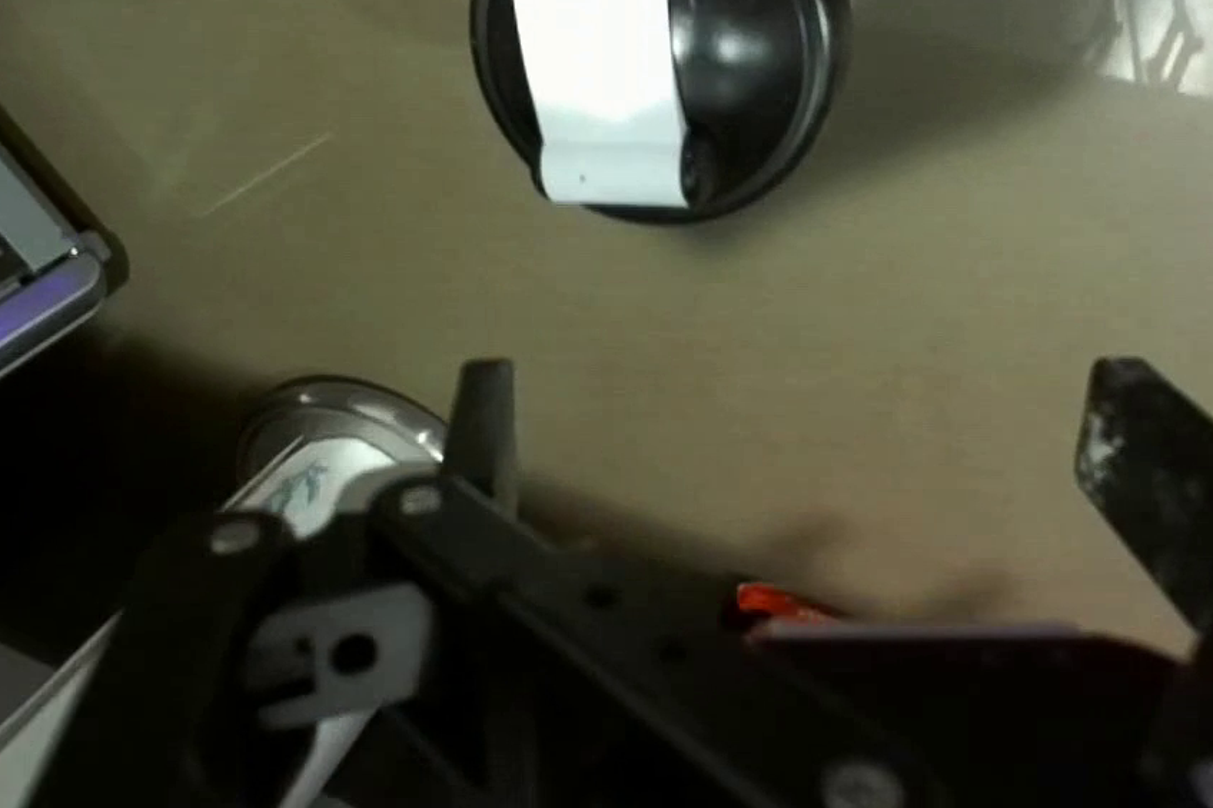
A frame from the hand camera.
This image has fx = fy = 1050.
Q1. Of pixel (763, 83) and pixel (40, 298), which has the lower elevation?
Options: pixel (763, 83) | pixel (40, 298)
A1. pixel (40, 298)

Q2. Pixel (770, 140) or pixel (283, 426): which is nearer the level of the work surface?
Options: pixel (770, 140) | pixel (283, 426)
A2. pixel (283, 426)

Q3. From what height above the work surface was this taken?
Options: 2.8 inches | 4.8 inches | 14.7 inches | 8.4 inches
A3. 14.7 inches

